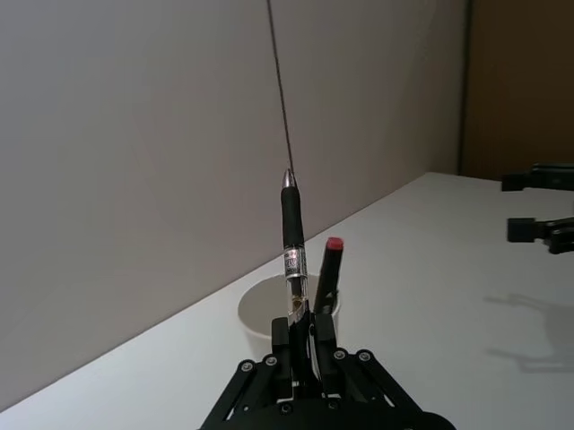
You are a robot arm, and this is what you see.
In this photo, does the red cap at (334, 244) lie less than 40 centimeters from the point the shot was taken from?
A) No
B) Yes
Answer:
B
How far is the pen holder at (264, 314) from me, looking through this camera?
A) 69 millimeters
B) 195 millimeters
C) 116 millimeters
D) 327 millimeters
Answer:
D
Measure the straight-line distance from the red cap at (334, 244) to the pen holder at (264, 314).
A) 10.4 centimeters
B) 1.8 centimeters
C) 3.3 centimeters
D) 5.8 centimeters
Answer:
A
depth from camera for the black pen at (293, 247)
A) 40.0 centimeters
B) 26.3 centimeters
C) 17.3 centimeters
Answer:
C
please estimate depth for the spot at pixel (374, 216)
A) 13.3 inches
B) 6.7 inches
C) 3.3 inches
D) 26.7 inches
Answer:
D
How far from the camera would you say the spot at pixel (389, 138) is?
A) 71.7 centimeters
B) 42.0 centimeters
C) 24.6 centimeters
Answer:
A
